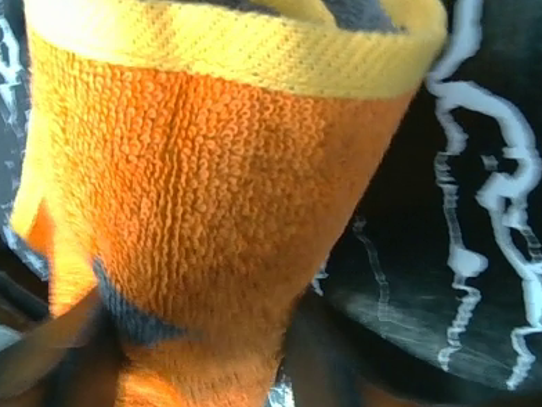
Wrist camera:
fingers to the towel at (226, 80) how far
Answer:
Roughly 8.0 cm
